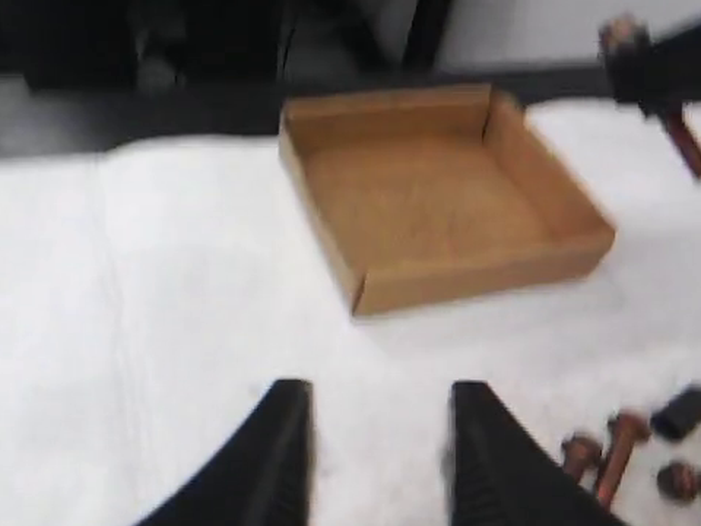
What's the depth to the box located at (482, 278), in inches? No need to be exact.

15 in

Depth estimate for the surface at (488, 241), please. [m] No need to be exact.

0.44 m

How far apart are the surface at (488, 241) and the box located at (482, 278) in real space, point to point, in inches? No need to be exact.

2 in

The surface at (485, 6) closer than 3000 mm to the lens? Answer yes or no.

Yes

